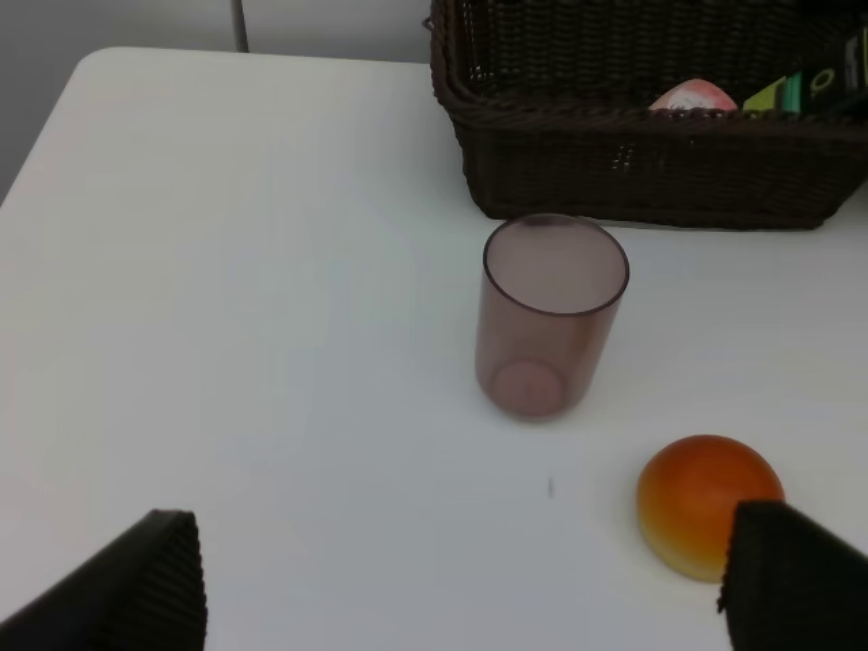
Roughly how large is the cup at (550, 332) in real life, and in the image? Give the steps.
Actual size ≈ 11.0 cm
Edges: (544, 418), (559, 214)
Size in pixels = √((559 − 544)² + (418 − 214)²) = 205 px
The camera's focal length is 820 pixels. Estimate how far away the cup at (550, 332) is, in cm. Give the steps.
Depth = focal length × actual size ÷ size in pixels = 820 × 11.0 ÷ 205 = 44.0 cm
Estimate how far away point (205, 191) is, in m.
0.569
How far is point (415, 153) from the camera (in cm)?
60.7
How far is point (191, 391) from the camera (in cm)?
46.1
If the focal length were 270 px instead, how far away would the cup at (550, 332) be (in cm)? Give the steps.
Depth = focal length × actual size ÷ size in pixels = 270 × 11.0 ÷ 205 = 14.5 cm
